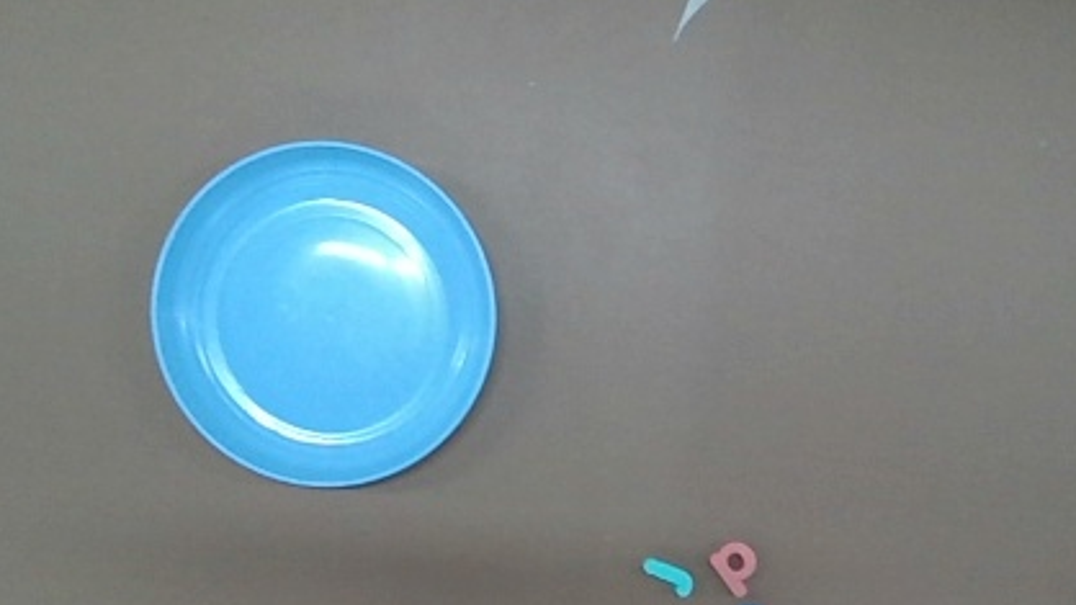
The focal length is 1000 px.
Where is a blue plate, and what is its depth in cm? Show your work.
Pixel: (323, 281)
Endpoints: (324, 142), (324, 485)
Apparent size = 485 - 142 = 343 px
Real size: about 19.9 cm
Distance from the camera = focal length * real size / apparent size = 1000 * 19.9 / 343 = 58.0 cm
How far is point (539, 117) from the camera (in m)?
0.594
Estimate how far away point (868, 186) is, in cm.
60.0
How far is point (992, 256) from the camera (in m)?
0.604
